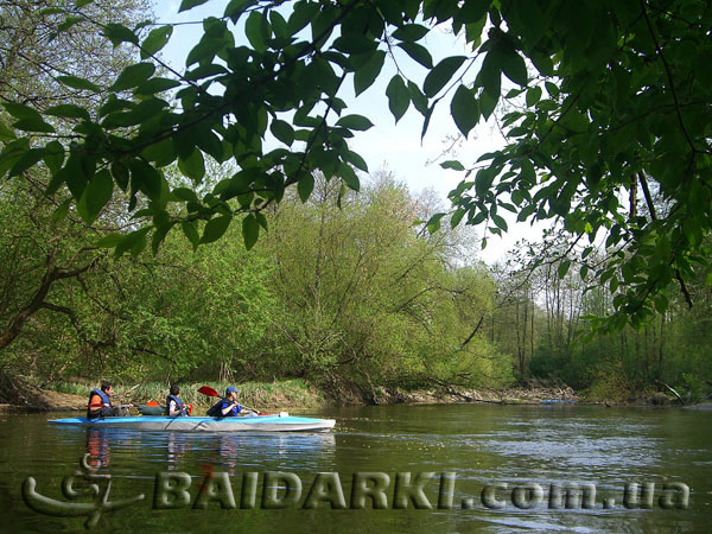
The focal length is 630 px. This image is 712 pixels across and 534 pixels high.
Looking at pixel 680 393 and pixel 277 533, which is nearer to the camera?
pixel 277 533

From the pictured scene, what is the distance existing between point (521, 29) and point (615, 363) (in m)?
34.8

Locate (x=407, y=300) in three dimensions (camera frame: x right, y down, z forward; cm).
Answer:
(214, 140, 2589)

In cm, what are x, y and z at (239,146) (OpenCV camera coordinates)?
(-33, -34, 177)

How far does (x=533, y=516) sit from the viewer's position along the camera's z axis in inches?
224

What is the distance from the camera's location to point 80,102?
33.5 feet

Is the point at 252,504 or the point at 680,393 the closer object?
the point at 252,504

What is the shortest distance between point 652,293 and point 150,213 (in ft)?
10.6

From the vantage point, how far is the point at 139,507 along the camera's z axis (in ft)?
18.7

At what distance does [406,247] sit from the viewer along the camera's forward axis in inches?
1013

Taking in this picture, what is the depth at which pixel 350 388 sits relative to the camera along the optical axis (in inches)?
1014

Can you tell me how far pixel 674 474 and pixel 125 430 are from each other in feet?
35.5

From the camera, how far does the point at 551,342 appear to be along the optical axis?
139ft

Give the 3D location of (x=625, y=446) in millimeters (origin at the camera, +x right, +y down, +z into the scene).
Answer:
(5181, 3450, 12000)

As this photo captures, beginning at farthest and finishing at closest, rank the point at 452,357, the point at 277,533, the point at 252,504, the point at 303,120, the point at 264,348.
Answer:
the point at 452,357
the point at 264,348
the point at 252,504
the point at 277,533
the point at 303,120

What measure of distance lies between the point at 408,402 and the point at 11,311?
740 inches

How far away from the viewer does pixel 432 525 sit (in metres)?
5.27

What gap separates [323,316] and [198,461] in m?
14.6

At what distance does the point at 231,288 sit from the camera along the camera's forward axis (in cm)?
1791

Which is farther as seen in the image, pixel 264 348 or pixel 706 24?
pixel 264 348

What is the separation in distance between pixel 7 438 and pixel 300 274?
14685 millimetres

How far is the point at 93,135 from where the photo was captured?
1.42 meters

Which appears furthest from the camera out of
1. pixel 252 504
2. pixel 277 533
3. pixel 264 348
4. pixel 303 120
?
pixel 264 348
